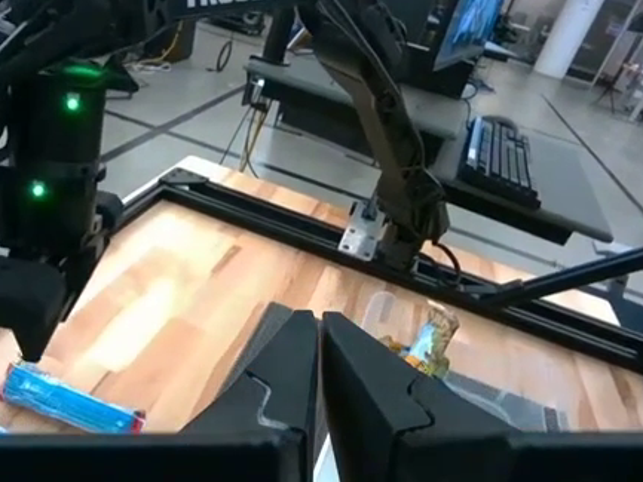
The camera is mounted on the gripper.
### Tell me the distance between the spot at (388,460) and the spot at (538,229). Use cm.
about 96.7 cm

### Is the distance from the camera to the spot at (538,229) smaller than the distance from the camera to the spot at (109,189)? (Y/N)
Y

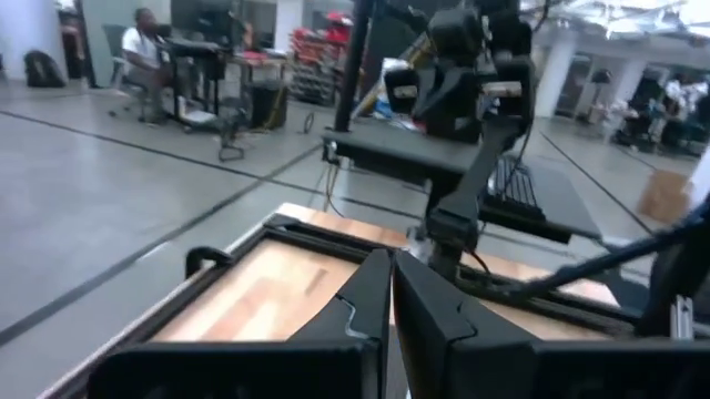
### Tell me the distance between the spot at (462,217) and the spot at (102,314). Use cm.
about 165.0 cm

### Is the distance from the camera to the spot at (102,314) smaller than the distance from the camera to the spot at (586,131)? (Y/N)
Y

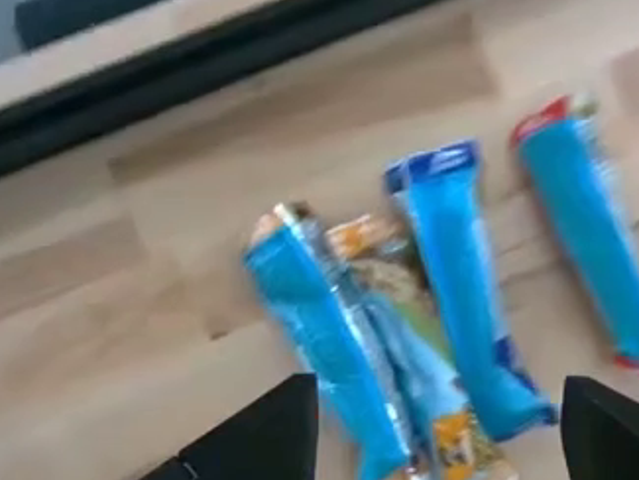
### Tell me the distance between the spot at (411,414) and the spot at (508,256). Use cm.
about 8.5 cm

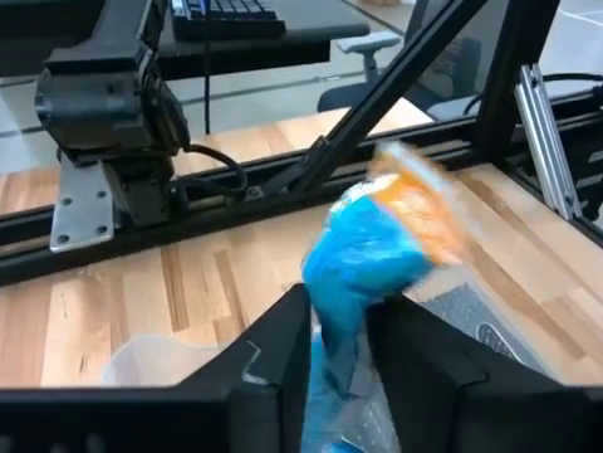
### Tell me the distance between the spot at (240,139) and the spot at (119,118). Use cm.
about 22.8 cm

